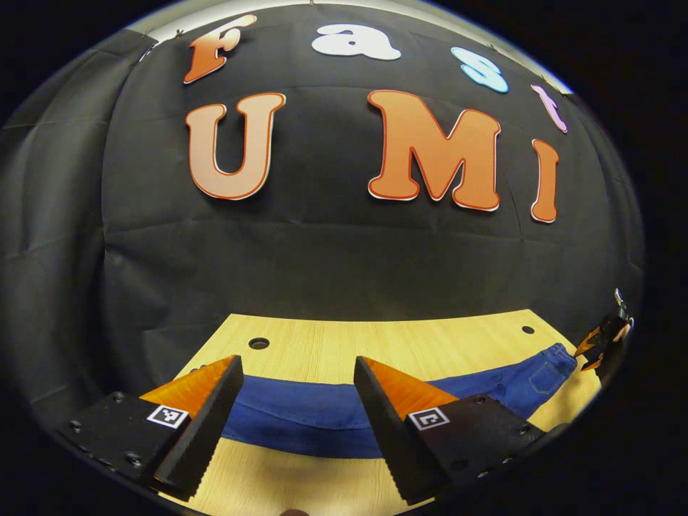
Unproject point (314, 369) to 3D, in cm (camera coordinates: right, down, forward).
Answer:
(-5.9, 29.4, 47.3)

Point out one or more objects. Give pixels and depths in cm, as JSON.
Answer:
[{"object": "wooden table", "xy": [388, 344], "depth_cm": 58.6}]

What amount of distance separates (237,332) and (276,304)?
15.6 centimetres

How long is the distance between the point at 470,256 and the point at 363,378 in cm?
57.1

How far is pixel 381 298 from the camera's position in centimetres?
65.3

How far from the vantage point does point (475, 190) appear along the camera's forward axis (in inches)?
19.26

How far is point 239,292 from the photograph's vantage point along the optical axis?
627 mm

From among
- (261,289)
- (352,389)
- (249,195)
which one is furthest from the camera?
(261,289)

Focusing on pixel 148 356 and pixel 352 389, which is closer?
pixel 352 389

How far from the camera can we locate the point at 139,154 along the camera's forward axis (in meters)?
0.383

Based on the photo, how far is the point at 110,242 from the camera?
404 mm

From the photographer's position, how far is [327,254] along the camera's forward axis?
0.588 metres

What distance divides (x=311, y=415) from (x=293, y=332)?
330mm

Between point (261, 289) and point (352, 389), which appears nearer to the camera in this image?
point (352, 389)

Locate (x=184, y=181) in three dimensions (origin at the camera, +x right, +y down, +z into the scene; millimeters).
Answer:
(-411, -240, 470)

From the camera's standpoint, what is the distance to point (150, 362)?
51.7 centimetres

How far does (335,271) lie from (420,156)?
1.300ft

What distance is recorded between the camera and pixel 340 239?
568mm
